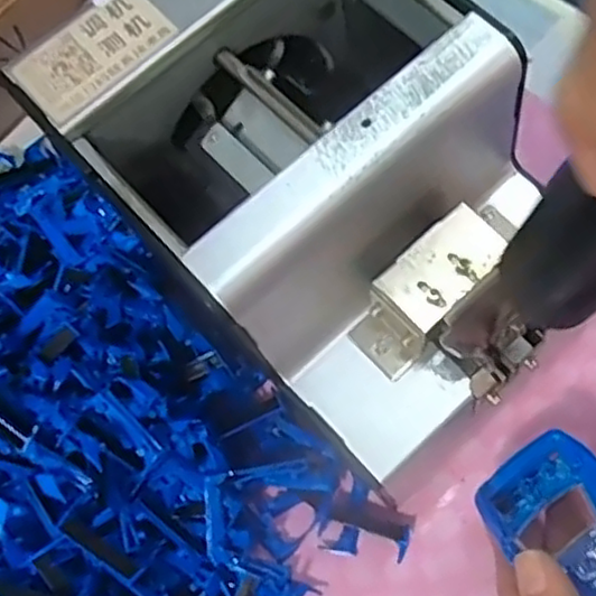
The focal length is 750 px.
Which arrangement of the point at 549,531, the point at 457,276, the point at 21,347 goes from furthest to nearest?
the point at 21,347, the point at 549,531, the point at 457,276

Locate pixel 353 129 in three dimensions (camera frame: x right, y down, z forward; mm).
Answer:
(17, -50, 225)

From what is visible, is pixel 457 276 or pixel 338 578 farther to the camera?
pixel 338 578

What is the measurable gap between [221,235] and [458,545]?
179 mm

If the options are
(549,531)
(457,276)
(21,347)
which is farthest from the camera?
(21,347)

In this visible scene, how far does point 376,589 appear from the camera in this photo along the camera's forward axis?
31.2 cm

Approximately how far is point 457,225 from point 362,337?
0.055 metres

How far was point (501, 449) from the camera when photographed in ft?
1.056

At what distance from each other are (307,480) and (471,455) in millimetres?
73

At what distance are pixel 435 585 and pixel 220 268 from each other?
179 millimetres

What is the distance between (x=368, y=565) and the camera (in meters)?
0.315

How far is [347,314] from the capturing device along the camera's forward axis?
11.11 inches

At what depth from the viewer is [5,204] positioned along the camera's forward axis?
385mm

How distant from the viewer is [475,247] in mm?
249

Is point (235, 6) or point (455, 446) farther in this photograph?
point (455, 446)

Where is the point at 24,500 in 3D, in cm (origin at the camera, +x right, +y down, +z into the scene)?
(-10.9, 8.2, 31.3)

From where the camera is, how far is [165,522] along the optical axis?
0.311 meters

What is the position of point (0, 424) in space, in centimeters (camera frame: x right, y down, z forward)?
(-11.8, 5.1, 31.6)

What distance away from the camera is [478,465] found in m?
0.322

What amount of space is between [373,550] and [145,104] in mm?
200

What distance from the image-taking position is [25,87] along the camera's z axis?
0.827 feet

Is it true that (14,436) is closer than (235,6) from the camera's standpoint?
No

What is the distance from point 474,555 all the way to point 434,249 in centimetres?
14.3
